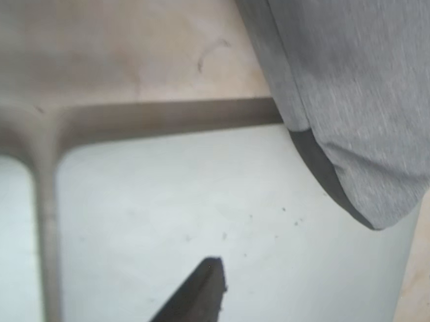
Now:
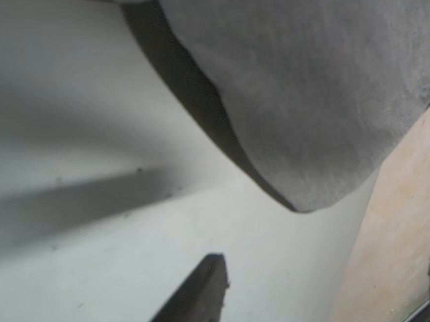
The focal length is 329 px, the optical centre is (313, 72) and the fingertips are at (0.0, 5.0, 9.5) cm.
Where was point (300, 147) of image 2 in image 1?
[375, 191]
